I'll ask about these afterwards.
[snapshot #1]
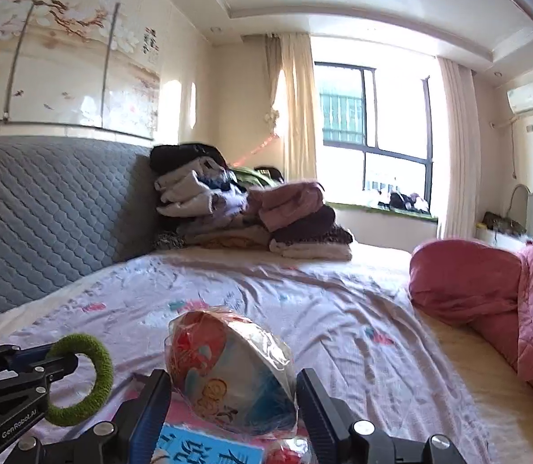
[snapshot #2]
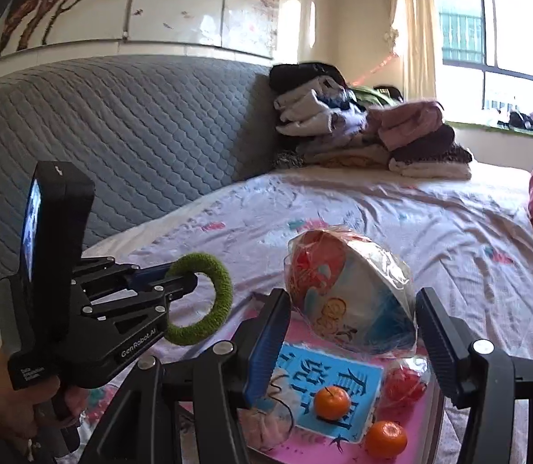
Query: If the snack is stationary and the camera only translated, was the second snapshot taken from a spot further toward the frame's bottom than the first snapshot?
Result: yes
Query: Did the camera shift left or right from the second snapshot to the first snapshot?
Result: right
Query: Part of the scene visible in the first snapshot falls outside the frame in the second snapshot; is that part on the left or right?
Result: right
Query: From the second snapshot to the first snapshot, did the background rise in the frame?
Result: no
